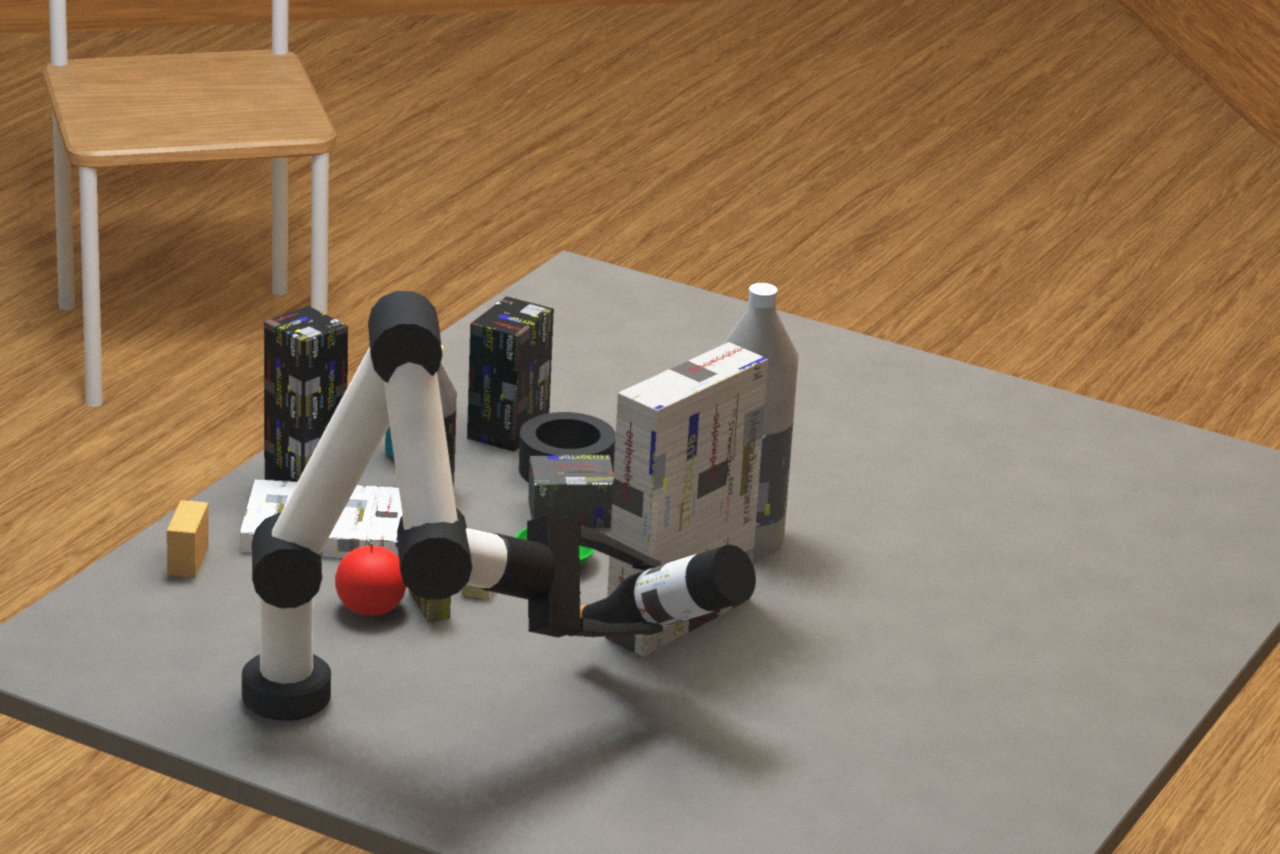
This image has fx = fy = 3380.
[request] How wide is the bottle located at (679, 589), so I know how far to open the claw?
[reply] Probably around 0.06 m.
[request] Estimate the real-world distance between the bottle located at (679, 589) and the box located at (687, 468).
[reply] roughly 0.17 m
